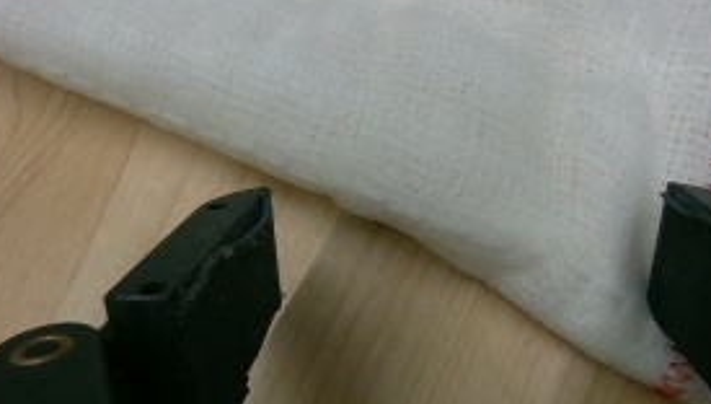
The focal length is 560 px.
In this picture, how far from the camera is the spot at (639,304)? 8.5 cm
In this picture, how far from the camera is the spot at (645,319)? 8.5 cm
In this picture, how far from the camera is the spot at (477,192)? 10.2 cm
In this picture, how far from the camera is the spot at (665,104)? 10.7 cm
In this picture, how far from the camera is the spot at (497,286)? 10.2 cm
In this picture, how far from the camera is the spot at (303,224)? 11.5 cm
Is the spot at (239,47) in excess of 23 cm from the lens? Reply YES or NO. NO
I'd like to know the distance between the spot at (645,319) and the spot at (477,192). 3.6 cm
